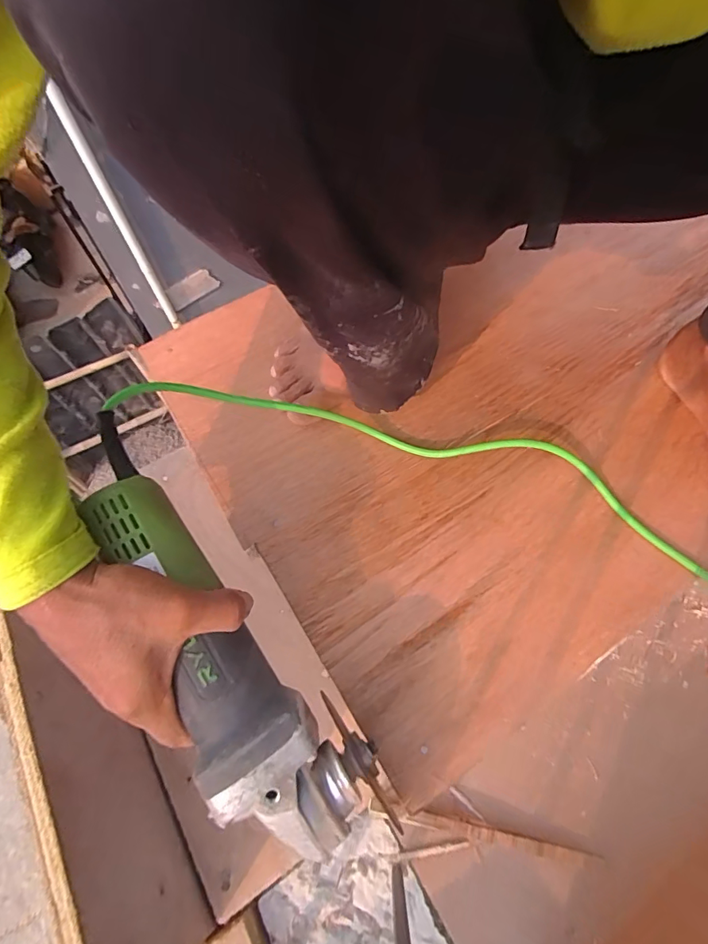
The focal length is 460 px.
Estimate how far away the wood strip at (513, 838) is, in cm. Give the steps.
Edge pixels: (402, 817), (599, 858)
Physical size ≈ 19.5 cm
Size in the image = sqrt((599 - 402)^2 + (858 - 817)^2) = 201 px
Depth = focal length * physical size / size in the image = 460 * 19.5 / 201 = 44.6 cm
